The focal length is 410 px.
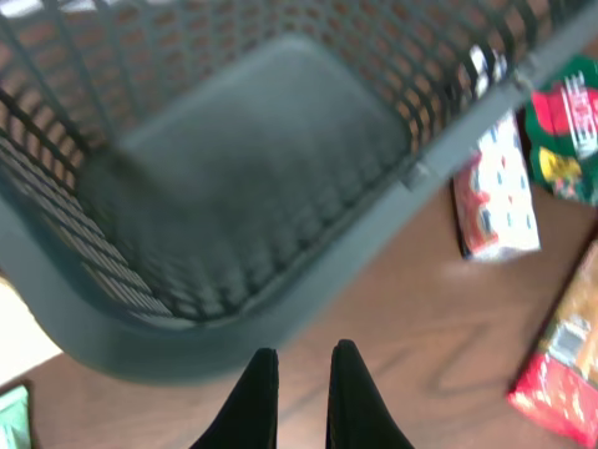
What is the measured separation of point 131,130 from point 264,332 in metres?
0.362

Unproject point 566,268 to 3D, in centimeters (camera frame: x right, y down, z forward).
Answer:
(34.4, 5.7, 53.3)

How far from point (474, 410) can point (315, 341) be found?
0.191 m

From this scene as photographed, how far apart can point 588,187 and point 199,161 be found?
0.491m

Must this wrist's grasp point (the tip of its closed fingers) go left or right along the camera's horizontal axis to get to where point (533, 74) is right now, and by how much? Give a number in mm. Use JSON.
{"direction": "right", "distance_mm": 143}

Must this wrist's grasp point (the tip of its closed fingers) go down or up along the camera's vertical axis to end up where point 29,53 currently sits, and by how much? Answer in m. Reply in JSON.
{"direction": "up", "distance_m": 0.164}

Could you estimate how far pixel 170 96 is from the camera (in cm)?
45.2

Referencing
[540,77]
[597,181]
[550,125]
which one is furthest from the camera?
[550,125]

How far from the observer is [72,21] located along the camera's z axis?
1.006 feet

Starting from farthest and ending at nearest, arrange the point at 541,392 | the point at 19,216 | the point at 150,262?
the point at 541,392, the point at 150,262, the point at 19,216

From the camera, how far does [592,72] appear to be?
1.848ft

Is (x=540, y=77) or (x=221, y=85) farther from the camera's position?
(x=221, y=85)

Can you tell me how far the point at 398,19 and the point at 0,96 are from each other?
0.383 meters

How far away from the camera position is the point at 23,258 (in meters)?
0.151

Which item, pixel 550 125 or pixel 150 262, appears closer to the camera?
pixel 150 262

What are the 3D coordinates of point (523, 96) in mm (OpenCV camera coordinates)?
(129, -73, 236)

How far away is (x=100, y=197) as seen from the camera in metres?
0.412

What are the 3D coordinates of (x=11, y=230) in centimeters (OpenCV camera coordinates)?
(-11.3, 0.2, 15.4)

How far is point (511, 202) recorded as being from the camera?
45.9 centimetres

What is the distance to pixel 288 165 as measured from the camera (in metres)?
0.473

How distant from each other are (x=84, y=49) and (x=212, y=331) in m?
0.298

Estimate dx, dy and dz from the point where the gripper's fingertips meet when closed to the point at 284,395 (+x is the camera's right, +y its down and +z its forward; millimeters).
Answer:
(-10, 142, 318)

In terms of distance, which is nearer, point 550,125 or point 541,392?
point 541,392

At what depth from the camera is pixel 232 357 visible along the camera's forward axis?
0.490 feet

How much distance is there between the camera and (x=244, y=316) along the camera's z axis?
160 mm

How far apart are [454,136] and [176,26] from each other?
0.303 metres

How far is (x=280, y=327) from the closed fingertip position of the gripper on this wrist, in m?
0.064
